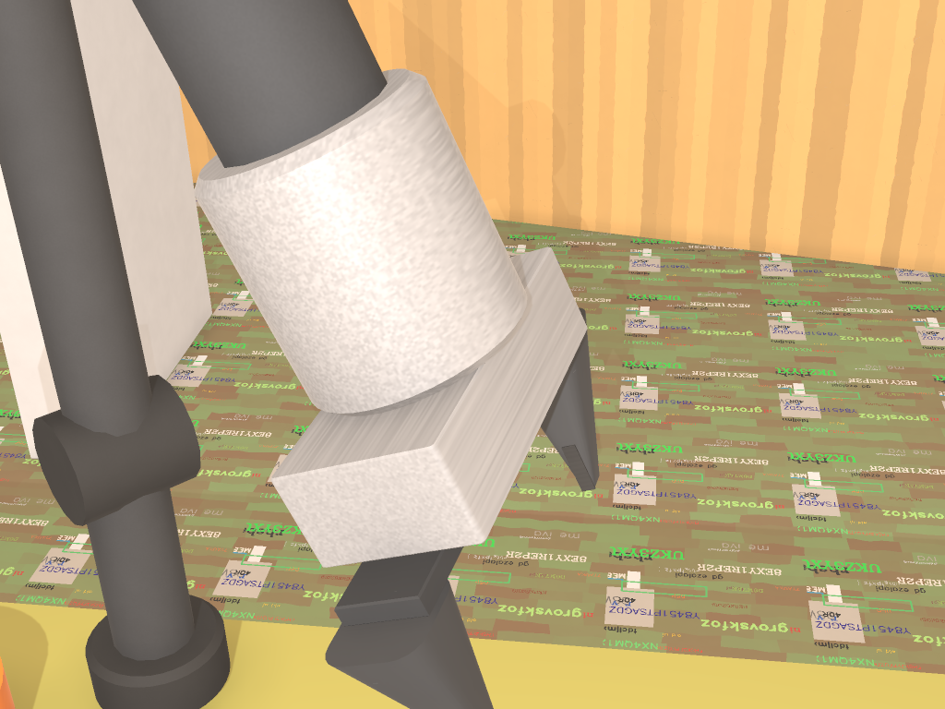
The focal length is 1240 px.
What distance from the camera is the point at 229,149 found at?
11.10 inches

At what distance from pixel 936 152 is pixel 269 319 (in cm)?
259.5

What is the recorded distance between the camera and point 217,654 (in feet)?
2.223

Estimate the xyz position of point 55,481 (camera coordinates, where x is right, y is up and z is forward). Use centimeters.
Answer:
(-20.8, -6.3, 61.7)

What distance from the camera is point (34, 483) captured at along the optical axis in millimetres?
2145

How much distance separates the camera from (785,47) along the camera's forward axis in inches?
104.16

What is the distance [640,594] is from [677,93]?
1.341 metres

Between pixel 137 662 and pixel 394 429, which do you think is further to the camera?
pixel 137 662

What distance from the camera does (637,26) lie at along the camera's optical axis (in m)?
2.737

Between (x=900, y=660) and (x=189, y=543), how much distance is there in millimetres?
1089

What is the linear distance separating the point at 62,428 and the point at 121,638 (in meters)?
0.137

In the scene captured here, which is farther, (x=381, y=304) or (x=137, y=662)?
(x=137, y=662)

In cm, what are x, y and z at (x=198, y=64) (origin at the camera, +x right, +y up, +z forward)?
(-6.0, 6.4, 27.1)

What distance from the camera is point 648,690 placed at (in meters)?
0.683

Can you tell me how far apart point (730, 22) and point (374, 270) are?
254.8 cm

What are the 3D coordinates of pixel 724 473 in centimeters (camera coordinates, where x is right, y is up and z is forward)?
(43.2, -20.3, 211.5)

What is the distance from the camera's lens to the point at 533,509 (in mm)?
2041

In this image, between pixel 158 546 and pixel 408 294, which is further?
pixel 158 546

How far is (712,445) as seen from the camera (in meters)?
2.190

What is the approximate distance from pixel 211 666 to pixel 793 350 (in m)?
1.975

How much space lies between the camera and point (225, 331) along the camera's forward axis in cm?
261.1
